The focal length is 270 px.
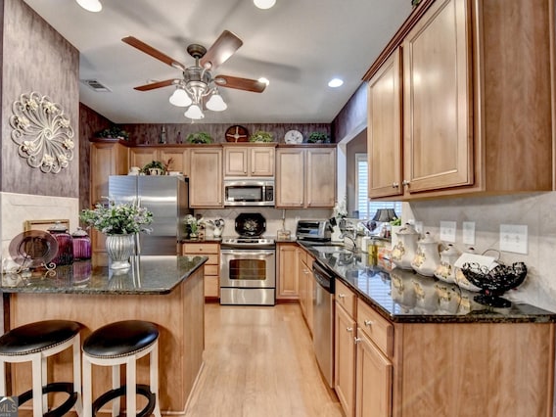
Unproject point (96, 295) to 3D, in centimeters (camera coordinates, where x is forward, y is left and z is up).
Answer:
(162, 110, -53)

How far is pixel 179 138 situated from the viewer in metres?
4.50

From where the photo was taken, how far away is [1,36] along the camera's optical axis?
5.86 feet

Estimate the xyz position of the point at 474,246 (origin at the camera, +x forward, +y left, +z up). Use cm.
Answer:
(150, -105, -20)

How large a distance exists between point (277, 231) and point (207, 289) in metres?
1.41

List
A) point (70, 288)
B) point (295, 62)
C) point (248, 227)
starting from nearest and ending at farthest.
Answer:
1. point (70, 288)
2. point (295, 62)
3. point (248, 227)

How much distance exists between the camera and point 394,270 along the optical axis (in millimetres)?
1842

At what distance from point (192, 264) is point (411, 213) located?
66.8 inches

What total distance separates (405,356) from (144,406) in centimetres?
159

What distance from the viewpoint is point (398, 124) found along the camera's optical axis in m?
1.62

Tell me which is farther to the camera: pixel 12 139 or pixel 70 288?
pixel 12 139

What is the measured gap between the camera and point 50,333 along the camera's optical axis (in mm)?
1415

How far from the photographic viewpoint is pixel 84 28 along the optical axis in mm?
2167

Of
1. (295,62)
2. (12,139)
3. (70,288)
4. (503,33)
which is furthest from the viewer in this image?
(295,62)

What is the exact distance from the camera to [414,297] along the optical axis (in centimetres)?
130

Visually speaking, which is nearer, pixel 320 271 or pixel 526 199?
pixel 526 199

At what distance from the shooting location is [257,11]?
1991 millimetres

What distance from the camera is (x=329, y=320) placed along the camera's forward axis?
196 centimetres

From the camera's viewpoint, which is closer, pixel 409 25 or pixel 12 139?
pixel 409 25

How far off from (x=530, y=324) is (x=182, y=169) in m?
4.09

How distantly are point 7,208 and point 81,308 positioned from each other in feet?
2.94

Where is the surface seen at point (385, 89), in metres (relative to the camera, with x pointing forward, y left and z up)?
(1.80, -0.70, 0.77)

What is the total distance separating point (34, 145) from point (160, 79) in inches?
57.7
